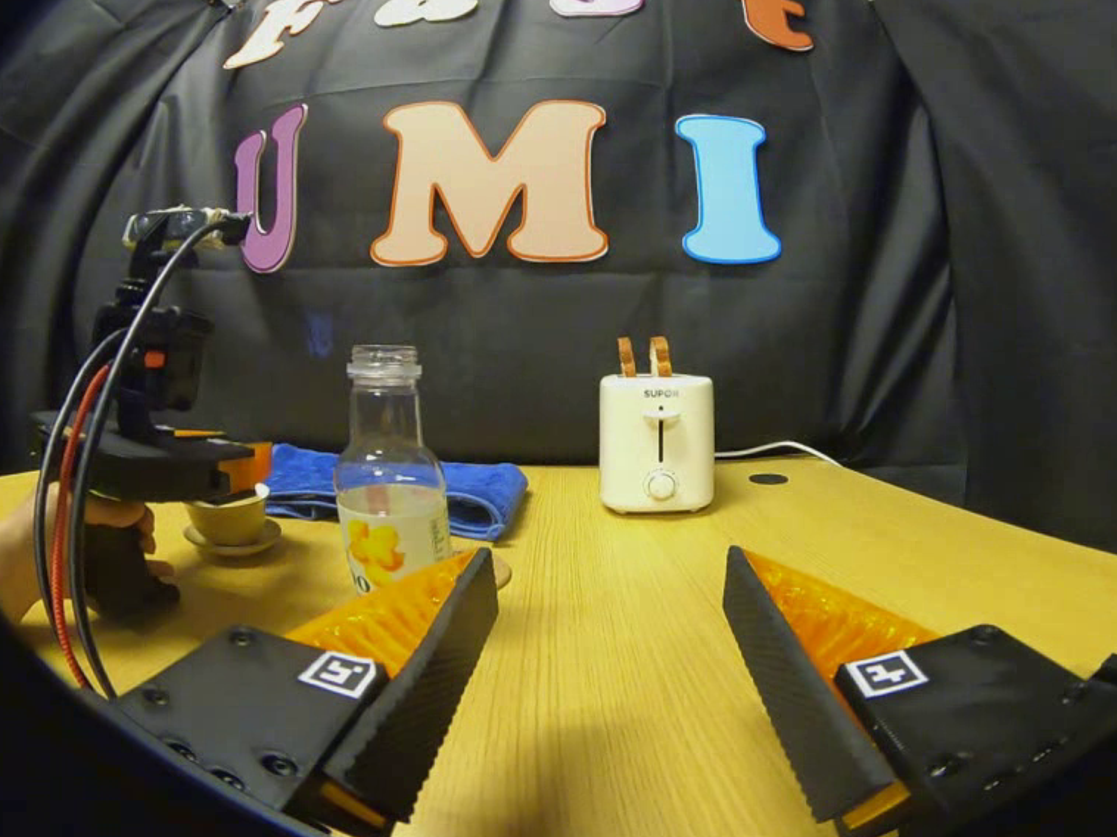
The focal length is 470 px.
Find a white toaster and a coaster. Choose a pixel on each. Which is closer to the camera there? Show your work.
White toaster: pixel (652, 408), depth ≈ 49.3 cm
Coaster: pixel (271, 529), depth ≈ 29.3 cm
Compare the depths: 29.3 < 49.3
Answer: coaster
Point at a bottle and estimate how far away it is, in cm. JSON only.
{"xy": [389, 478], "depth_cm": 20.7}
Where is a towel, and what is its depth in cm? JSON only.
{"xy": [311, 485], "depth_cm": 42.8}
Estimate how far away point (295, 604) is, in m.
0.215
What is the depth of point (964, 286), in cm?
66.6
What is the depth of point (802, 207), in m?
0.737
